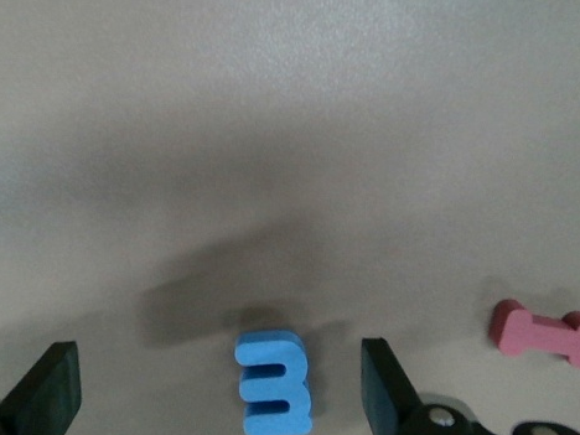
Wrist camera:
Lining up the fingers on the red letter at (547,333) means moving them 10.8 cm right and 0.7 cm up.
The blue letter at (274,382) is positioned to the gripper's right.
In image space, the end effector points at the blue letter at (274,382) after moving down.
